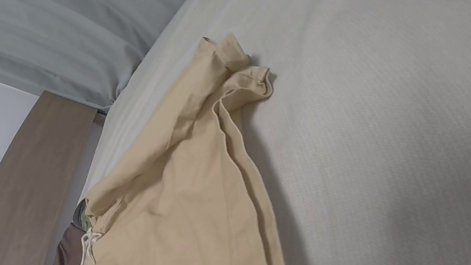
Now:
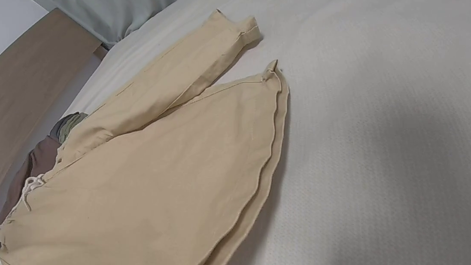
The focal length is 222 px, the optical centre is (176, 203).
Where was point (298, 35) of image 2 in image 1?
[304, 58]
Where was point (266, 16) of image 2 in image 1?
[251, 40]
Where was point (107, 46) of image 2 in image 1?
[103, 111]
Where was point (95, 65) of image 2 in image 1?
[99, 131]
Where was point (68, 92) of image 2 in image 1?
[81, 167]
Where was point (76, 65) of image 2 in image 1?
[80, 138]
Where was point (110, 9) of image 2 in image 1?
[94, 76]
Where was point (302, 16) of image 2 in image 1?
[297, 29]
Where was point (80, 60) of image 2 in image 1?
[83, 133]
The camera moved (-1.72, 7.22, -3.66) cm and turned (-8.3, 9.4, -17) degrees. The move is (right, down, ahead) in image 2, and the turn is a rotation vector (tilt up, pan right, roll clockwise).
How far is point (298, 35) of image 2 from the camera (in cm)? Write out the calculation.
Match in image 1: (304, 58)
Lens distortion: too large to triangulate
Depth ≈ 18.0 cm
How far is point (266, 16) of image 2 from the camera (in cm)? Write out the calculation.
Match in image 1: (251, 40)
Lens distortion: too large to triangulate
Depth ≈ 24.2 cm
